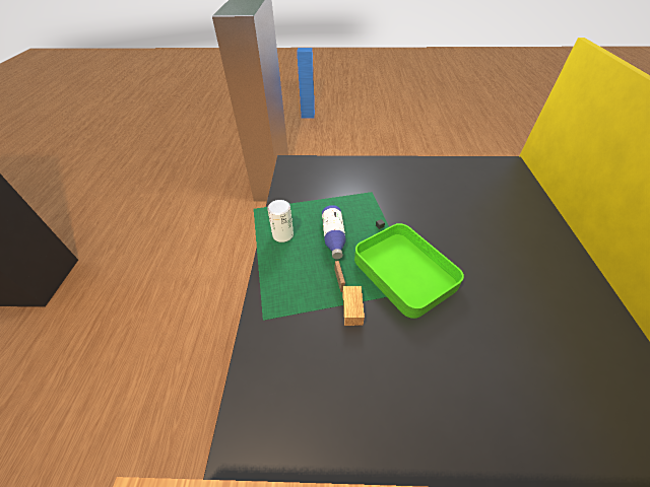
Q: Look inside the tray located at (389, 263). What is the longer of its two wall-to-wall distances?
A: about 9.8in
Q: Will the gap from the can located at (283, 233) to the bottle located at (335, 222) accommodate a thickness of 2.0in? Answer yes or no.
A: yes
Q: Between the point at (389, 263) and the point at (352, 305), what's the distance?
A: about 8.0in
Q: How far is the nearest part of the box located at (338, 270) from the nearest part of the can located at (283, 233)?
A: about 7.1in
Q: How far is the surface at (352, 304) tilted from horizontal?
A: about 0°
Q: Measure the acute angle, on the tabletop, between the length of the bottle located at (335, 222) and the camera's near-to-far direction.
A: about 4°
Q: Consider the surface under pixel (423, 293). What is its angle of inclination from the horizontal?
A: about 0°
